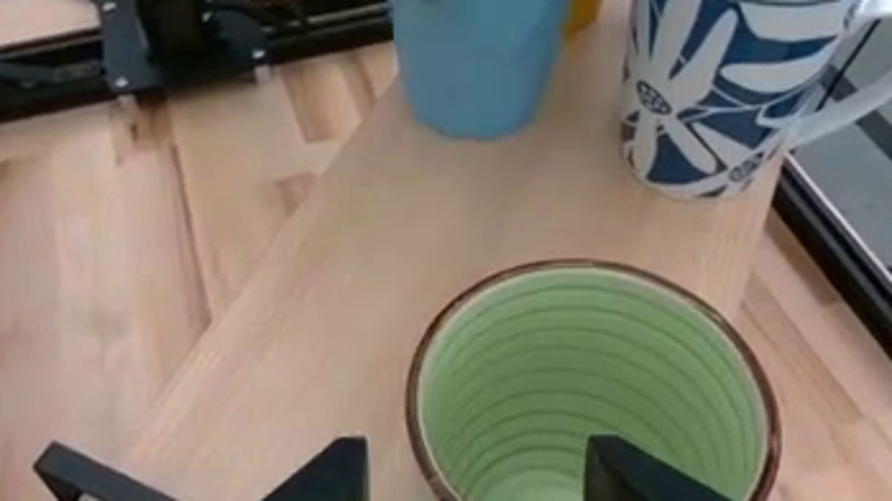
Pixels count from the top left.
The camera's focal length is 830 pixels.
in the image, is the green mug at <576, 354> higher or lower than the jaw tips Higher.
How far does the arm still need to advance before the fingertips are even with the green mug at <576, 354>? About 125 millimetres.
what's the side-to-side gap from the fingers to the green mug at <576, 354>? Right: 38 millimetres.
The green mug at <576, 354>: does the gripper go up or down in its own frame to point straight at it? Down.
